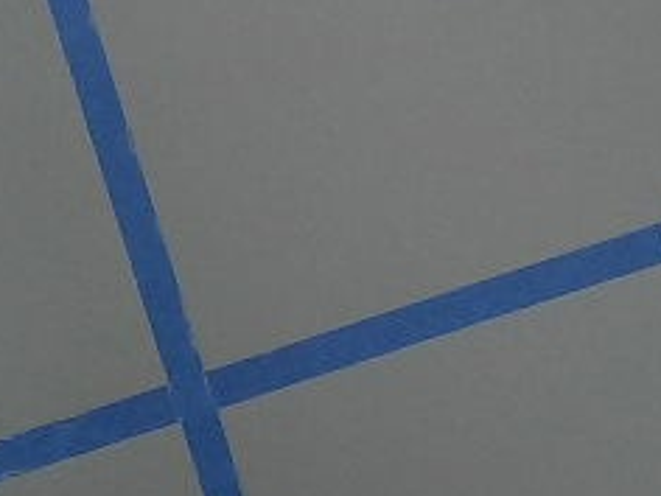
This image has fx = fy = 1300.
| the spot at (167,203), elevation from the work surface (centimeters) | 0.0 |
